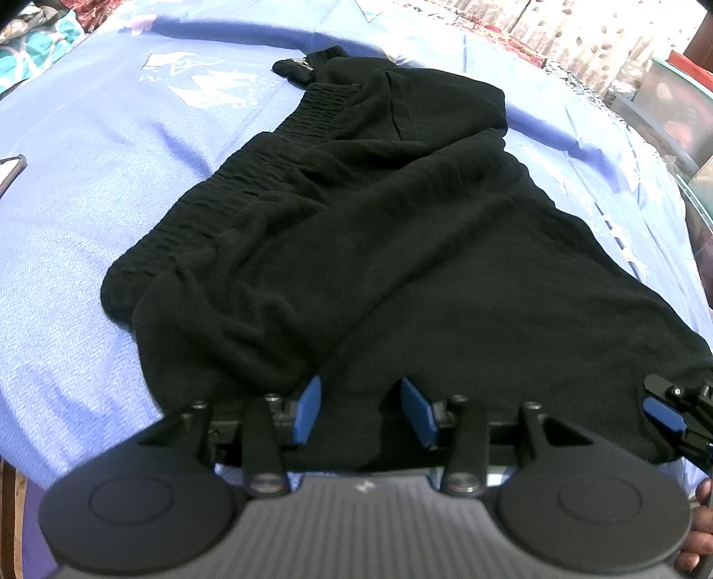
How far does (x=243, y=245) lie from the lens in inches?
6.16

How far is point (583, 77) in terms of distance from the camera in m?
0.938

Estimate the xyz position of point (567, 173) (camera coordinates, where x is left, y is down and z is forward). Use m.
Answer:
(-0.354, -0.241, 0.474)

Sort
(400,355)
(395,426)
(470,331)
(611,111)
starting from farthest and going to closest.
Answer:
(611,111) > (470,331) > (400,355) > (395,426)

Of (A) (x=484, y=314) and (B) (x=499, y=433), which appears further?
(A) (x=484, y=314)

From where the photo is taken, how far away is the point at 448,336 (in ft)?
0.613

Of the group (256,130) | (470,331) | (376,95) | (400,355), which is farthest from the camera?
(376,95)

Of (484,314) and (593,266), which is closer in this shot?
(484,314)

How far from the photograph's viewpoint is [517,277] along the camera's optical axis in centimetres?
24.0

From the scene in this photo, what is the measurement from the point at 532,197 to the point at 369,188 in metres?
0.196

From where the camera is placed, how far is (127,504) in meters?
0.045

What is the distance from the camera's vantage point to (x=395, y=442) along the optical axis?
14.0cm

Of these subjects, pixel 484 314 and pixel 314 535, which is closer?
pixel 314 535

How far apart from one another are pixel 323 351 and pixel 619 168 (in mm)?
812

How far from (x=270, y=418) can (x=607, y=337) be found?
0.956 ft

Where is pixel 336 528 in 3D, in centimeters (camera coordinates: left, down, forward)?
(0.5, 3.8, 4.9)

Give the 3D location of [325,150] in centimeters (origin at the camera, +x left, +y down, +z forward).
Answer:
(2.9, -11.6, 22.2)

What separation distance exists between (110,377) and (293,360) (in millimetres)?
87

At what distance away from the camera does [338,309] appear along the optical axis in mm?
162

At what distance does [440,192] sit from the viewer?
241mm

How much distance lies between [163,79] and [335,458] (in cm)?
39.9

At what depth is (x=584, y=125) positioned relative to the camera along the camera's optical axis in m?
0.533

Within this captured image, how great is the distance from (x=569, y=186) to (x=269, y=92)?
0.456 metres
